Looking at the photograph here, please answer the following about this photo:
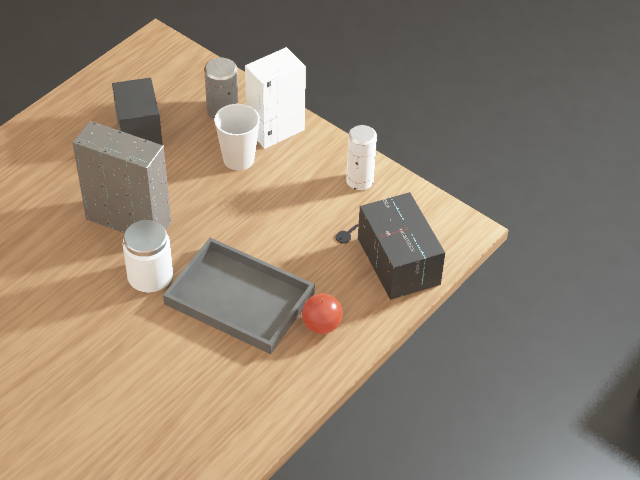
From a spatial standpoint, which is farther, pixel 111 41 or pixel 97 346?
pixel 111 41

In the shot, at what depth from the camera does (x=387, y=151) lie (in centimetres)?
393.2

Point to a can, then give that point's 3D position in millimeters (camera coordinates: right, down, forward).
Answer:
[220,85], at (-197, -306, 2607)

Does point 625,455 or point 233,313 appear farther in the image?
point 625,455

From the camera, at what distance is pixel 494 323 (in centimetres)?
352.1

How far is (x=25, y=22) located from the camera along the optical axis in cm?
428.2

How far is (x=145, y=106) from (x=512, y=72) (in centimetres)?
187.9

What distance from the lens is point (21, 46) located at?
165.57 inches

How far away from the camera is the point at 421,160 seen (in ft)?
12.829

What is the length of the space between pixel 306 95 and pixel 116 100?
1.553 metres

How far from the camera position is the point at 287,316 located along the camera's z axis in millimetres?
2334

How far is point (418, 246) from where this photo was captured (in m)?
2.358

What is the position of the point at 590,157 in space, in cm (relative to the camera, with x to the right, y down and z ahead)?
(80.9, -24.7, 393.2)

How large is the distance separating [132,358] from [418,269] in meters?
0.531

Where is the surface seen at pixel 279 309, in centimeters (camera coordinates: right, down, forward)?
(-7.3, 12.6, 237.4)

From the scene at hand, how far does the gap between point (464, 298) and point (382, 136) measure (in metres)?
0.650

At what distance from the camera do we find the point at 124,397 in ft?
7.378

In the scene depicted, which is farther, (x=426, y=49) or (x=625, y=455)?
(x=426, y=49)
